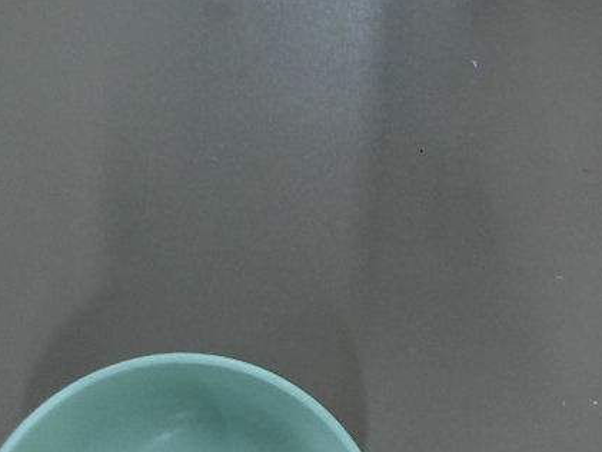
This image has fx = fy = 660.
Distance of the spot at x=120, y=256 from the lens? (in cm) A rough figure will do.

27 cm

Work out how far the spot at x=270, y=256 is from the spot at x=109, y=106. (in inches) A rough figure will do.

4 in

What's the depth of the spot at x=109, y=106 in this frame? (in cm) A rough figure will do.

27 cm

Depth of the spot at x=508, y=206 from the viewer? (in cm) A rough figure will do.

27 cm

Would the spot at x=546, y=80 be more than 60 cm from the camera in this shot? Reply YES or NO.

NO

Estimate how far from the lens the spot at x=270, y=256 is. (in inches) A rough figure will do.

11 in

